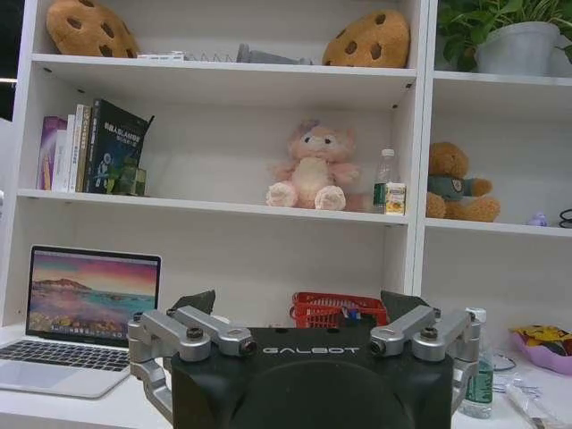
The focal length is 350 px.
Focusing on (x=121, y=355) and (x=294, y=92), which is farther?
(x=294, y=92)

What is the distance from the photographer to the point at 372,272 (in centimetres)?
103.0

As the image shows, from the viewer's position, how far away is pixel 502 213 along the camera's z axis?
3.324 ft

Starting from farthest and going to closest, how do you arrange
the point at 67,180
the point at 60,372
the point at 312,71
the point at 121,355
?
the point at 67,180, the point at 312,71, the point at 121,355, the point at 60,372

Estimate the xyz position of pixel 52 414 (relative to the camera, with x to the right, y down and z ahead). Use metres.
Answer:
(-0.329, 0.282, 0.499)

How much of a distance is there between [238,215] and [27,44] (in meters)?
0.686

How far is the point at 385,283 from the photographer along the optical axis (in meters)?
0.974

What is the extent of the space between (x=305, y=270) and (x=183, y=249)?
0.375 meters

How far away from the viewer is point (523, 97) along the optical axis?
34.29 inches

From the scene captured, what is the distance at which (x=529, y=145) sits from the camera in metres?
1.014

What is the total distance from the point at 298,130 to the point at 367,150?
8.60 inches

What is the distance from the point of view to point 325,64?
3.278 feet

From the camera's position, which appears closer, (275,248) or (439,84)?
(439,84)

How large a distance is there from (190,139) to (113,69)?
28.2 cm

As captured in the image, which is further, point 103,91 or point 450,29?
point 103,91

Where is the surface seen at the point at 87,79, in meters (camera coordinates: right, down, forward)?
(-0.542, -0.387, 0.967)

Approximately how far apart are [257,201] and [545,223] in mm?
755

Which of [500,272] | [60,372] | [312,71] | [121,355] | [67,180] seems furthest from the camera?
[500,272]

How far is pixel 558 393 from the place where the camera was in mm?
710

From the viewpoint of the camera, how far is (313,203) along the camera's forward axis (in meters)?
0.905

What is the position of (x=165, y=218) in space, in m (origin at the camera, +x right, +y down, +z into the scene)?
(-0.357, 0.002, 1.077)

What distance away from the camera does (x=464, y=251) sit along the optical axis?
39.99 inches

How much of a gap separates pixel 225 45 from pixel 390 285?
87.0 cm
